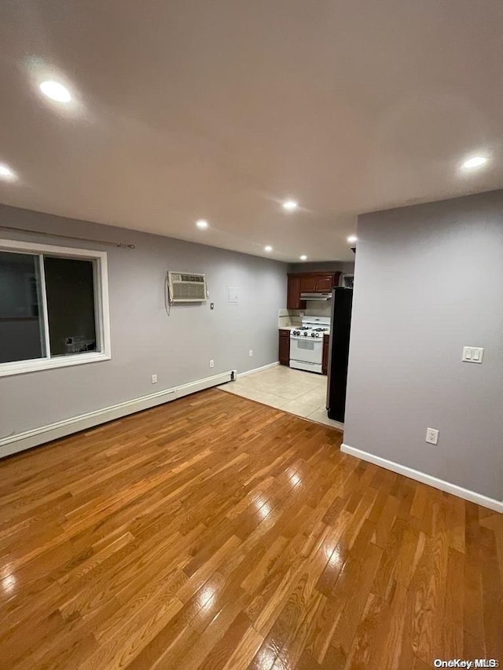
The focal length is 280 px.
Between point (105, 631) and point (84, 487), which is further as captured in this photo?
point (84, 487)

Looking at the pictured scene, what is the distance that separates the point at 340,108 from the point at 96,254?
2.84 meters

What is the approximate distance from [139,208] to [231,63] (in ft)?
6.19

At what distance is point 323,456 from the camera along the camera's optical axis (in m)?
2.74

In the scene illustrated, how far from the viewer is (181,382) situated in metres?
4.18

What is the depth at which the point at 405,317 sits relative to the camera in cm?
236

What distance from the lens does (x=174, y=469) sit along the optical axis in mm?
2498

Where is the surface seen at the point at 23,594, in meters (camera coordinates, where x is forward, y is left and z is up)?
(1.44, 1.18, -1.34)

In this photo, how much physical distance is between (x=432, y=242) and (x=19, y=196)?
332 centimetres

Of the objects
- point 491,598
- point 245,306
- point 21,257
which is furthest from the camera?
point 245,306

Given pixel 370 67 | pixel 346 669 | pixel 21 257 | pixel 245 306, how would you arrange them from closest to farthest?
pixel 370 67
pixel 346 669
pixel 21 257
pixel 245 306

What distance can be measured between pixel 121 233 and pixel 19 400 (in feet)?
6.66

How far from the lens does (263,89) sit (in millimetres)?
1039

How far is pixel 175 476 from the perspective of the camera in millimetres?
2402

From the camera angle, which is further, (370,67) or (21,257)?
(21,257)

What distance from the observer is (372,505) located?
2.11 m

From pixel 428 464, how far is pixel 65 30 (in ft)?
10.6

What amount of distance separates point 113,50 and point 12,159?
1200 mm

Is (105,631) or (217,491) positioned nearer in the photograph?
(105,631)

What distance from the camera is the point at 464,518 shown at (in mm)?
2008

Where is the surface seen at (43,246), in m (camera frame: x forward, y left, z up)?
(2.70, 2.02, 0.86)

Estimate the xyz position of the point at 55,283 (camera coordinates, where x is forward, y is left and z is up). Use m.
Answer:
(2.97, 2.09, 0.55)

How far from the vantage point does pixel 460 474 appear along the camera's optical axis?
2.22m
